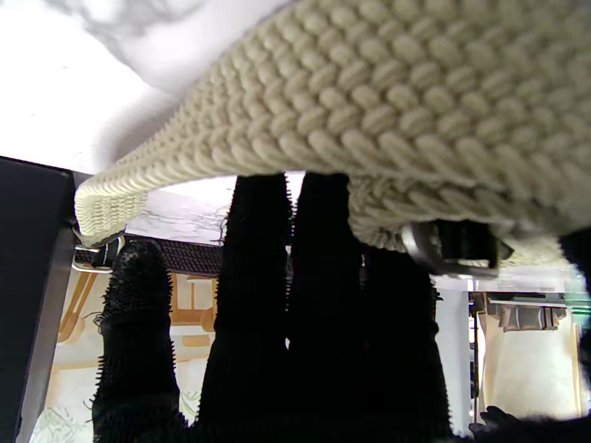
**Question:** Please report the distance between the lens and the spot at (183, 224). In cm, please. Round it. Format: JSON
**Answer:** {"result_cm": 27}

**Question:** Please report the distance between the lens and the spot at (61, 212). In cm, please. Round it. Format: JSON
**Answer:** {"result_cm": 16}

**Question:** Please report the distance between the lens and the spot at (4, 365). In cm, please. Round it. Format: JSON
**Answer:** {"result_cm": 14}

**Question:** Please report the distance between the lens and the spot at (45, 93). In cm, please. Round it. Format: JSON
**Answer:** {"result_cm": 10}

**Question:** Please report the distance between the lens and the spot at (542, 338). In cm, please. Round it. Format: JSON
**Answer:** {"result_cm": 248}

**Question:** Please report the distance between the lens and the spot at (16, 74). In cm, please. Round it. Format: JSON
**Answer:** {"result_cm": 9}

